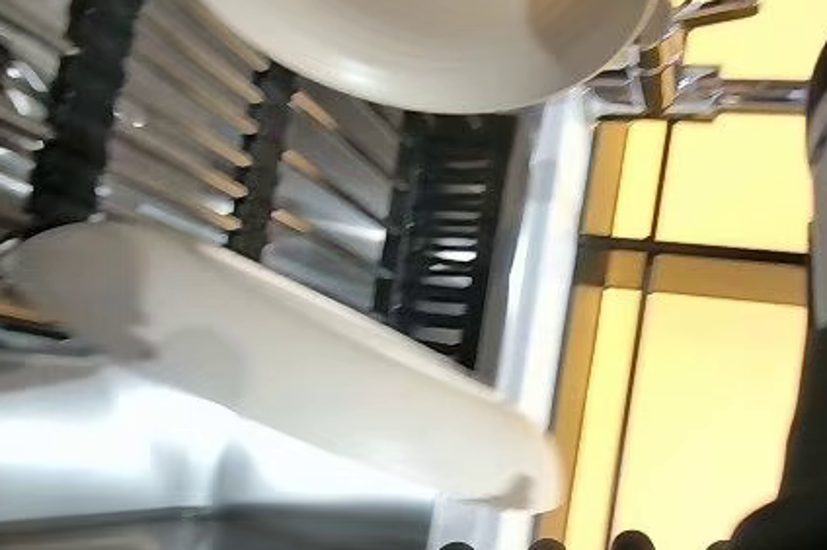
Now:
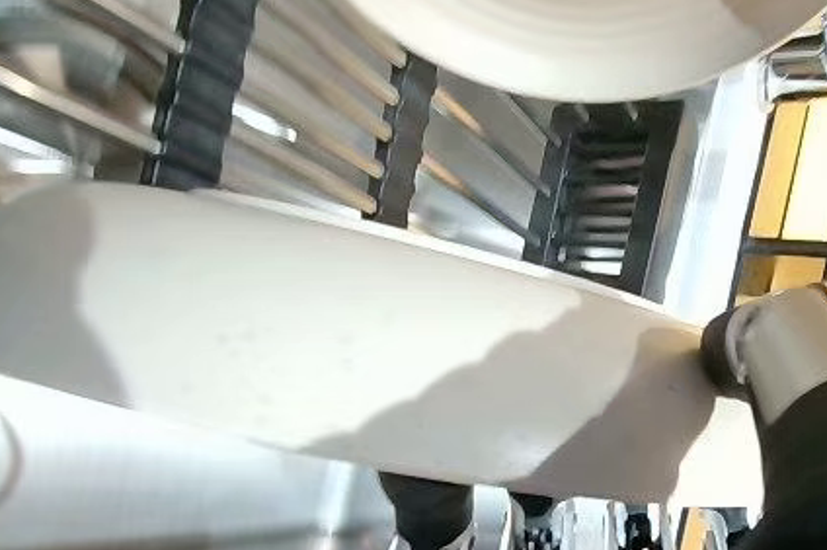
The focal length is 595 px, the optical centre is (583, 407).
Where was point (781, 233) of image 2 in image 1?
[611, 231]
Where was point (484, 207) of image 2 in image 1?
[345, 197]
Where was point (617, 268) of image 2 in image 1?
[470, 255]
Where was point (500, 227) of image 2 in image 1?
[359, 217]
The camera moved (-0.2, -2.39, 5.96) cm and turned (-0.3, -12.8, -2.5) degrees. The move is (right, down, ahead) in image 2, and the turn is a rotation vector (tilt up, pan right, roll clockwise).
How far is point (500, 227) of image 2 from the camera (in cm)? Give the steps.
In image 1: (359, 217)
Lens distortion: small
Without the rotation = (359, 217) rotated by (0.3, 12.8, 2.5) degrees = (509, 218)
Parallax in x = 509 − 500 = 9 px, too small to triangulate
Estimated depth ≈ 33.5 cm
